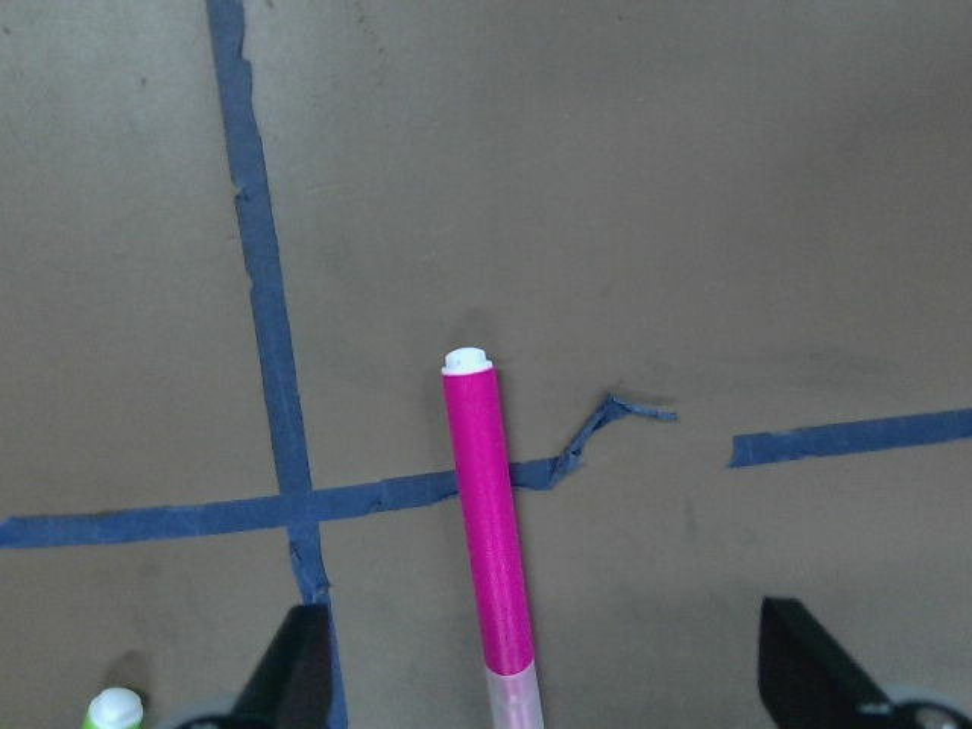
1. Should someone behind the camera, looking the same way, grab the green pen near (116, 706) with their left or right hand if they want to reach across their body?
right
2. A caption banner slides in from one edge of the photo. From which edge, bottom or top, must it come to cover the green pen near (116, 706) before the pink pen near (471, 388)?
bottom
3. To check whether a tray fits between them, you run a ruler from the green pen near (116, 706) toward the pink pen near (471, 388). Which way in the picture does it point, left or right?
right
